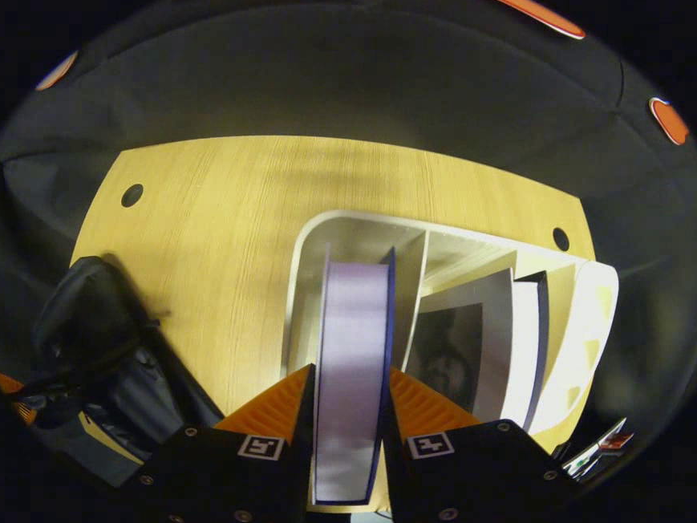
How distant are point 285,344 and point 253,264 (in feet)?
0.647

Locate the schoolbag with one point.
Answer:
[98, 350]

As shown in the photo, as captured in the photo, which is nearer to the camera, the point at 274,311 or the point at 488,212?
the point at 274,311

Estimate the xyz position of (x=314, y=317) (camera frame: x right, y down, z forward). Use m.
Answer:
(-0.041, 0.076, 0.300)

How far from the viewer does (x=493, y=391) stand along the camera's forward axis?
10.6 centimetres

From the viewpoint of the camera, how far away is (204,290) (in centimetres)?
31.2

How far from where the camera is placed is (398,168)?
1.301ft

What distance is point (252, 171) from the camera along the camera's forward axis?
370mm

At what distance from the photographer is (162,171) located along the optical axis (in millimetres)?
365

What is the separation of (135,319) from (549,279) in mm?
509

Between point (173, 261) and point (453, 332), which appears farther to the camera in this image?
point (173, 261)

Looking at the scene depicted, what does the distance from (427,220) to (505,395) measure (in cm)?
31.8

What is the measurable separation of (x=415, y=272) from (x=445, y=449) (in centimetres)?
13.4

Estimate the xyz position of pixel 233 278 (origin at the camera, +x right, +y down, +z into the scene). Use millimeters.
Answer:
(-152, 25, 319)

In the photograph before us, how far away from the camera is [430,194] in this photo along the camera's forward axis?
1.271 ft

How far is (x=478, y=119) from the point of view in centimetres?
26.3

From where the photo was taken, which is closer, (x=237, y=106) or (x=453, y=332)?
(x=453, y=332)

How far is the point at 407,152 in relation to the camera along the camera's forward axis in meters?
0.410
